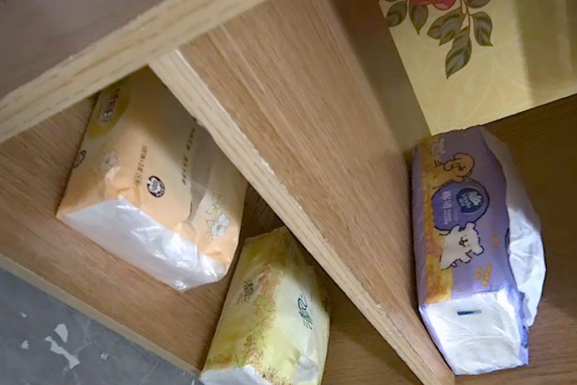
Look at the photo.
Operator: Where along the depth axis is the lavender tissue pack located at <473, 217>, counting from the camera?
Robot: approx. 11.6 inches
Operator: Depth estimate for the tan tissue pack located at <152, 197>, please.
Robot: approx. 9.9 inches
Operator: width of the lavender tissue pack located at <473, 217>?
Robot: approx. 3.0 inches
